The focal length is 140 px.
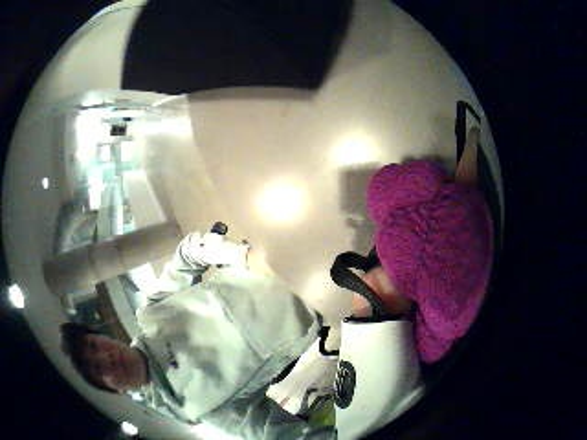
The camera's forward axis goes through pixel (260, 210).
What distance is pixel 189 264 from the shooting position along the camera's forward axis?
1.279ft

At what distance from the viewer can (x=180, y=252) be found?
40.7cm

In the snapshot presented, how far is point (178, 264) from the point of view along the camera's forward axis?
384mm

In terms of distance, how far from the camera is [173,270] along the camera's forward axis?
1.241 ft

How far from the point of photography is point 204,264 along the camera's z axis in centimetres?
39.7

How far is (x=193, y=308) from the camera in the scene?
0.26m
